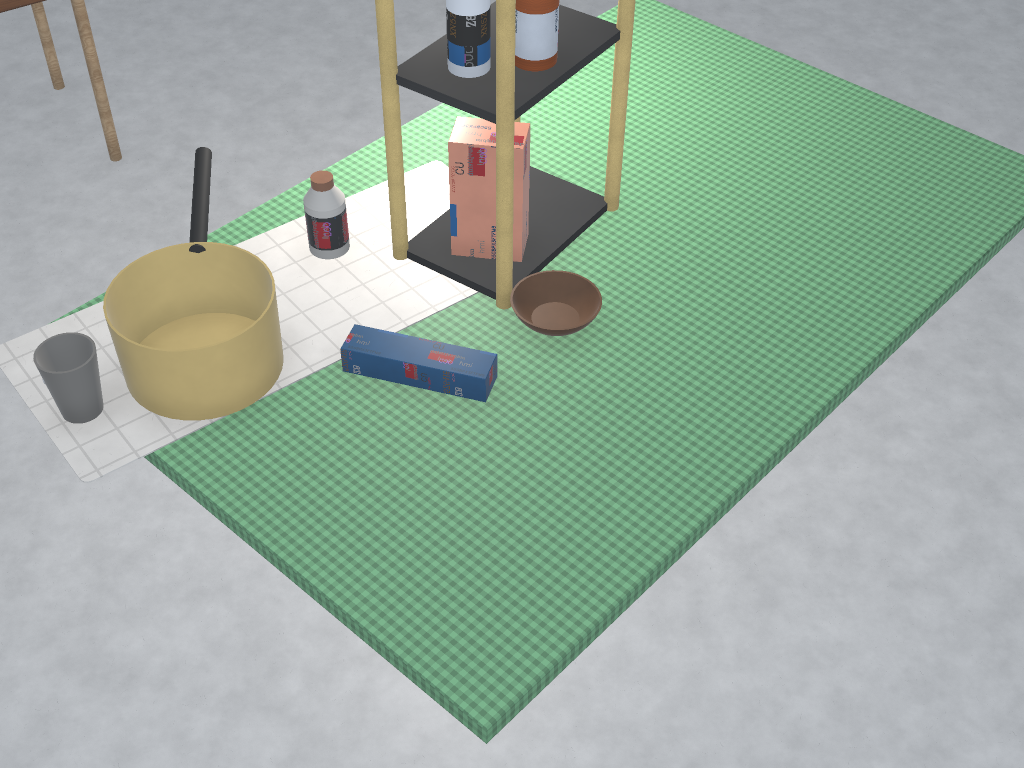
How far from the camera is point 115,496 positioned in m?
2.301

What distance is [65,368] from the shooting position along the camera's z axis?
153.0 cm

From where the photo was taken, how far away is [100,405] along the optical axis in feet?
5.034

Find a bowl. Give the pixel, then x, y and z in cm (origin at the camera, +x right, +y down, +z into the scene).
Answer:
(556,302), at (5.8, -10.7, 169.2)

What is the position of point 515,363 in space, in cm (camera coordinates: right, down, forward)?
(0.4, -2.6, 161.3)

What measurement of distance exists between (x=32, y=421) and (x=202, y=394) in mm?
1076

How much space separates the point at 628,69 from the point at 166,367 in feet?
2.315

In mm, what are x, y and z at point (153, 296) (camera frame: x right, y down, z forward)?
(-449, -110, 1614)

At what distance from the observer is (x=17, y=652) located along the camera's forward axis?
2.064m

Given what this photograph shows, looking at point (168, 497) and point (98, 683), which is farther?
point (168, 497)

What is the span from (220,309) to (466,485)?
1.427 ft

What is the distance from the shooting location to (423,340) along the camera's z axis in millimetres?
1581

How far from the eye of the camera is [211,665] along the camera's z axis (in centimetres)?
205.0

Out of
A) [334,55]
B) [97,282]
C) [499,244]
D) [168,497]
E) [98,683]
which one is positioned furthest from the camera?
[334,55]

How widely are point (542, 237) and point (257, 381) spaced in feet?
1.515

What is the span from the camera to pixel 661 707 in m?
2.002

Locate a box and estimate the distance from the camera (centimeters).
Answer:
(481, 188), 165.9 centimeters

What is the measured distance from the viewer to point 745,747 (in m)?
1.954

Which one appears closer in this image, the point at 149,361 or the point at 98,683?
the point at 149,361
